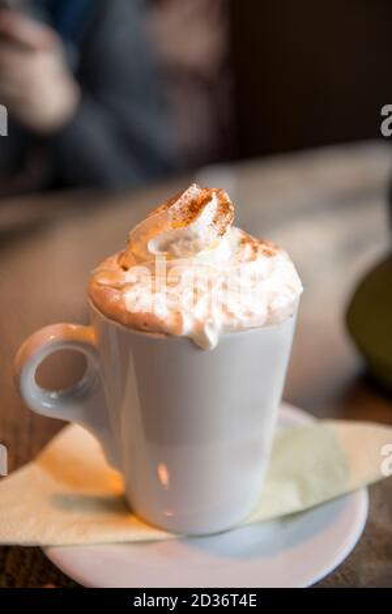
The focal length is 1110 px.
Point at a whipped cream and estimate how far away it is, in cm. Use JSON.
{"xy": [196, 273], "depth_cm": 45.3}
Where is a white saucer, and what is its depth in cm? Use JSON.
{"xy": [230, 550], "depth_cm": 47.9}
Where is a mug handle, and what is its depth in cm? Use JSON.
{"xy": [71, 397], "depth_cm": 50.4}
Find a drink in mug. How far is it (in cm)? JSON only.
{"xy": [180, 362], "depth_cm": 44.6}
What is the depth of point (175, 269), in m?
0.455
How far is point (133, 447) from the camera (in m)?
0.487
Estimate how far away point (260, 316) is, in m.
0.446
